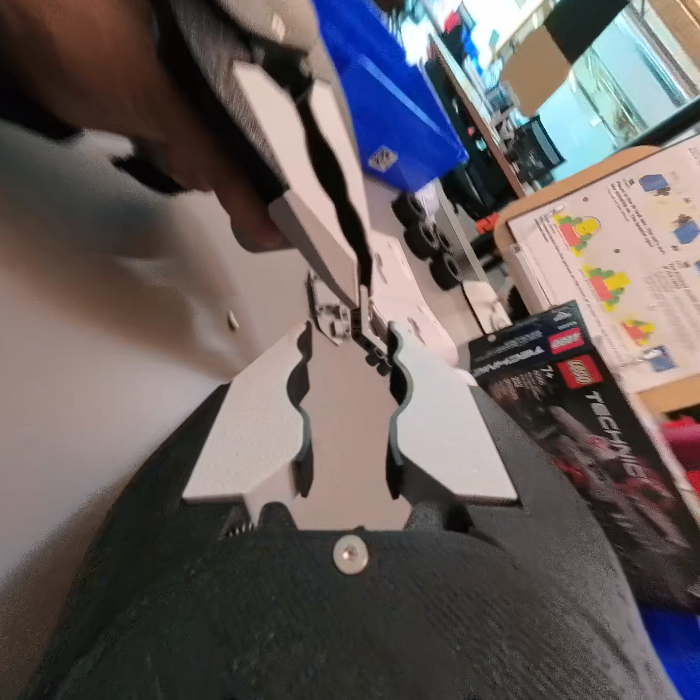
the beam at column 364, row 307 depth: 16.0 cm.
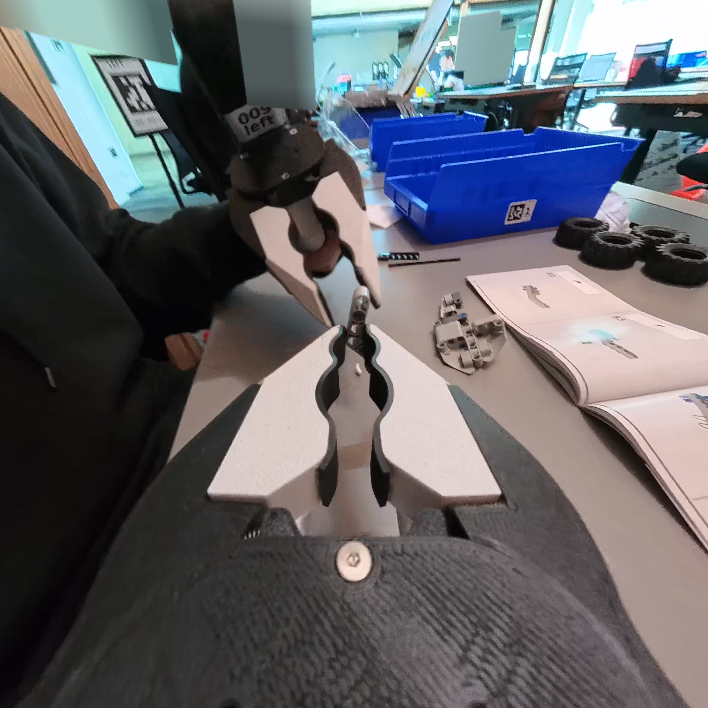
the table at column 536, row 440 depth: 19.3 cm.
